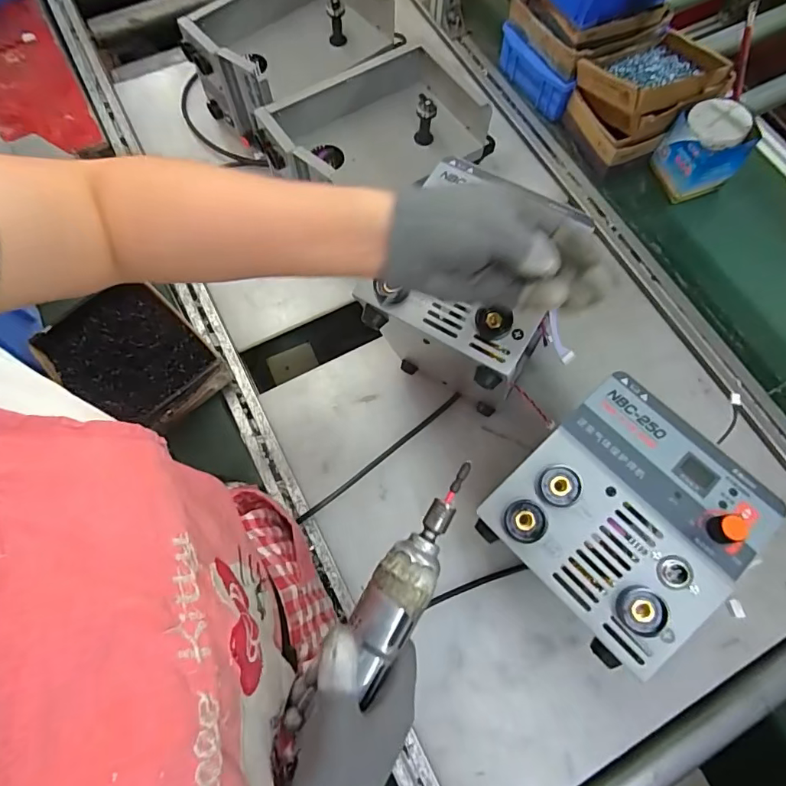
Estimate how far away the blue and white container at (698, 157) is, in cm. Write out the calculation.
Edge pixels: (656, 177), (754, 116)
Physical span ~ 18.1 cm
Apparent span = sqrt((754 - 656)**2 + (177 - 116)**2) = 115 px
Focal length ~ 480 px
Distance from the camera = focal length * physical span / apparent span = 480 * 18.1 / 115 = 75.5 cm
